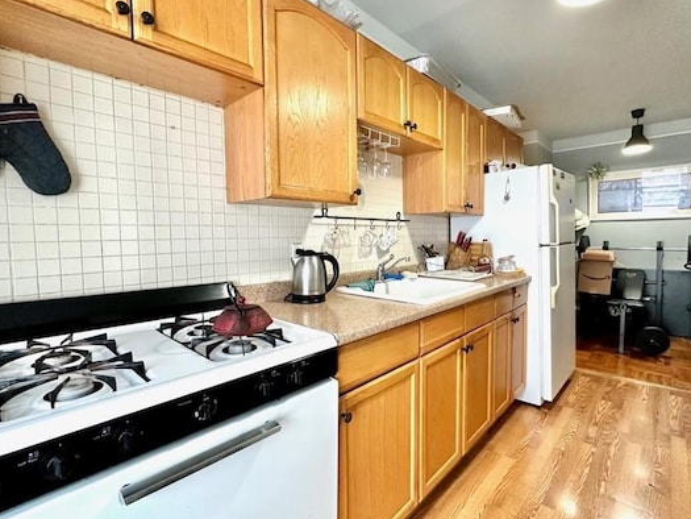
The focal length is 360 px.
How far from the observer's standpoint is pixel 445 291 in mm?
1952

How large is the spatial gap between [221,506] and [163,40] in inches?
45.0

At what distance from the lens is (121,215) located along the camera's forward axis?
46.5 inches

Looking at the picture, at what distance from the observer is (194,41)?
1.03 meters

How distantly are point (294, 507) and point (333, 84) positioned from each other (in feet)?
4.61

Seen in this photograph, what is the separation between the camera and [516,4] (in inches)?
70.2

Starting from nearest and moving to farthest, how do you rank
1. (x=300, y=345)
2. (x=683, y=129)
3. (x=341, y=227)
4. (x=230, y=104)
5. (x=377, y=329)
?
(x=300, y=345), (x=377, y=329), (x=230, y=104), (x=341, y=227), (x=683, y=129)

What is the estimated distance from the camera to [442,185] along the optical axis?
209cm

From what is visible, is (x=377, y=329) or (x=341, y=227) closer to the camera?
(x=377, y=329)

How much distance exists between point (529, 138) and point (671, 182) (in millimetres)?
1531

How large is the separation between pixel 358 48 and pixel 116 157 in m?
1.02

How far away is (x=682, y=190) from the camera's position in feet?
11.5

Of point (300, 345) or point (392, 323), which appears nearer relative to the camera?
point (300, 345)

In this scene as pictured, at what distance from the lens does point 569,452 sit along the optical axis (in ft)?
5.96

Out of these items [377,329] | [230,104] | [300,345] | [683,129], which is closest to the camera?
[300,345]

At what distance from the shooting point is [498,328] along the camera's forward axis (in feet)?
6.28

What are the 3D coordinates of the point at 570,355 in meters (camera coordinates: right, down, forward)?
(1.69, 0.71, 2.57)

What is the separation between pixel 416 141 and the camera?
1880mm

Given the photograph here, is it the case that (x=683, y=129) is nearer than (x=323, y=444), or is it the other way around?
(x=323, y=444)

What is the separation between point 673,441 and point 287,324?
2.24 meters

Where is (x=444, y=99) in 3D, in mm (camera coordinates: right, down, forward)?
(585, -940, 2028)

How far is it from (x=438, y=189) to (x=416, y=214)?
10.0 inches

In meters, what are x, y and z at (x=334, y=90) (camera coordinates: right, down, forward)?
(-0.04, -0.68, 1.41)
